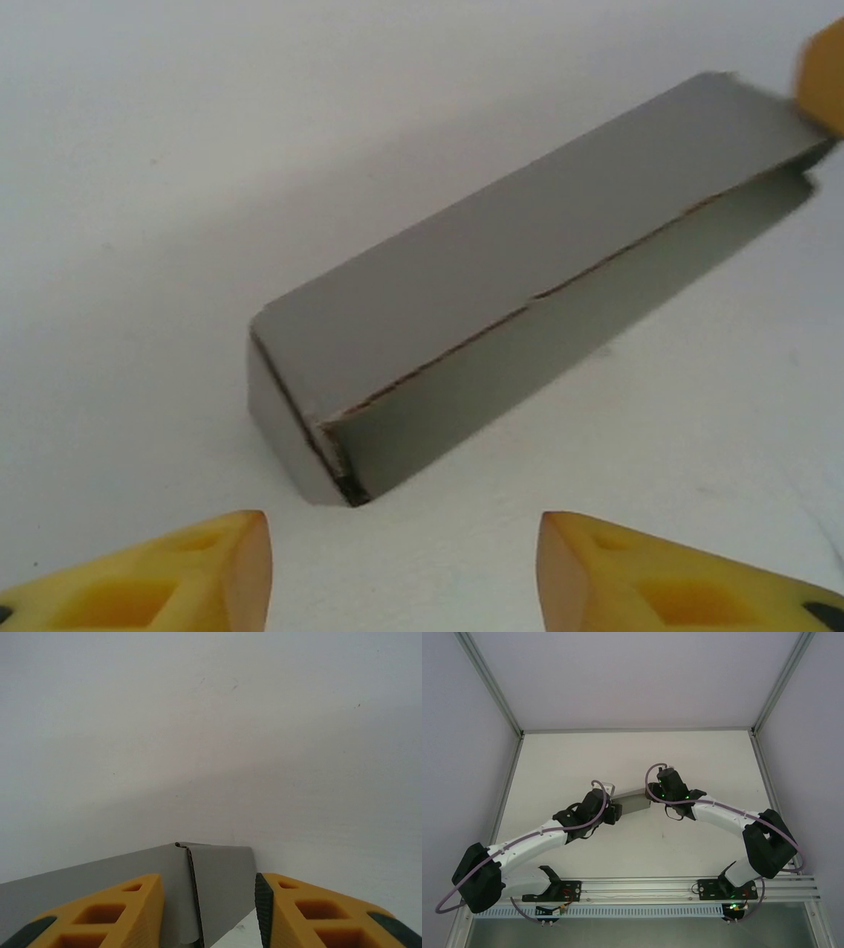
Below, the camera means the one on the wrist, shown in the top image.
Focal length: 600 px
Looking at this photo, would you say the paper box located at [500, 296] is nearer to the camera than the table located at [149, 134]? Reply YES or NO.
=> YES
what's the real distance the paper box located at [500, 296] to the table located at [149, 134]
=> Straight line: 191 millimeters.
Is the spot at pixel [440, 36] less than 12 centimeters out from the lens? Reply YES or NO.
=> NO
